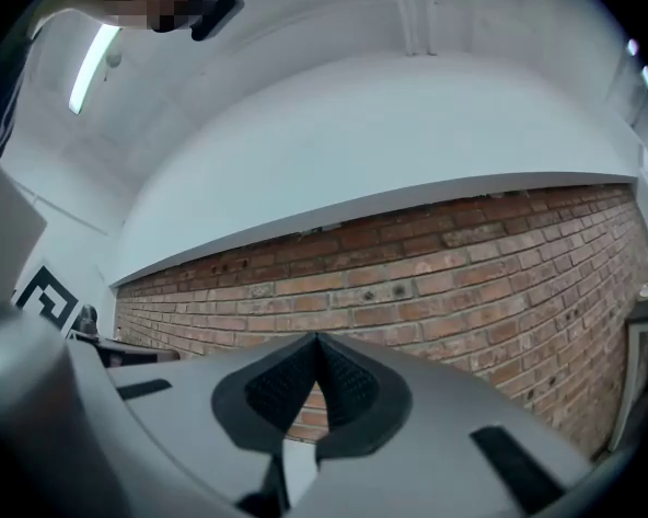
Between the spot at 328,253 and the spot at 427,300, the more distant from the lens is the spot at 328,253.
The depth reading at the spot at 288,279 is 54.7cm.
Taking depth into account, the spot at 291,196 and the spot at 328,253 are 21.2cm apart.
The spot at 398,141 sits 41.7cm from the camera.
